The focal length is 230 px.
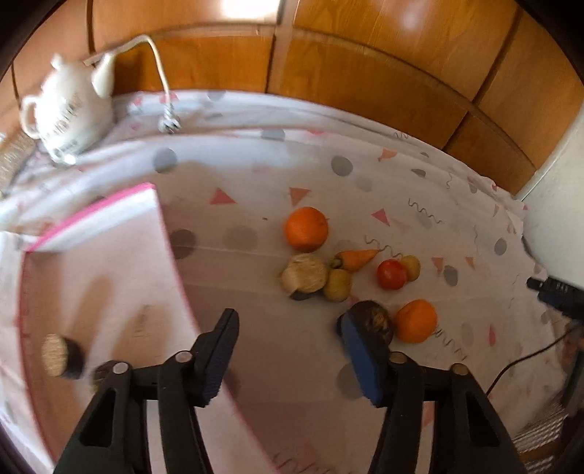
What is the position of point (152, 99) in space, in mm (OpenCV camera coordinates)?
(-247, -276, 271)

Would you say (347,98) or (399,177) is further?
(347,98)

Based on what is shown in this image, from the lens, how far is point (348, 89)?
30.0 centimetres

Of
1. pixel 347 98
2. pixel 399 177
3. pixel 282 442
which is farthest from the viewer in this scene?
pixel 347 98

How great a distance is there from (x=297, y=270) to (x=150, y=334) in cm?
12.3

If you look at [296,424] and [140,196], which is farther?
[140,196]

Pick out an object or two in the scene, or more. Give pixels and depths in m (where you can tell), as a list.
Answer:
- patterned tablecloth (365, 174): 0.281 m
- red tomato (391, 274): 0.192 m
- white teapot (69, 109)
- yellow-green fruit (337, 285): 0.173 m
- dark brown fruit (379, 319): 0.158 m

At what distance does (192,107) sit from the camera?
0.985 feet

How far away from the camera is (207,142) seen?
0.23 meters

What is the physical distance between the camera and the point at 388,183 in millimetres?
286

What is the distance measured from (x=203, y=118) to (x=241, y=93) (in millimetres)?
77

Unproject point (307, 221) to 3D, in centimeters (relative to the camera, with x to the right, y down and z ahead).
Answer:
(1.4, -2.7, 18.5)

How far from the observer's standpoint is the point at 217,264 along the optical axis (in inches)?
7.11

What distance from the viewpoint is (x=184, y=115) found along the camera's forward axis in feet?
0.96

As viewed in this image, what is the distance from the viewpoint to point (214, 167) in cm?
23.4

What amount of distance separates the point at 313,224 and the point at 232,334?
118mm

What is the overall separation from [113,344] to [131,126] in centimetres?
34.7

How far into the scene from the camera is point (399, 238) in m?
0.24
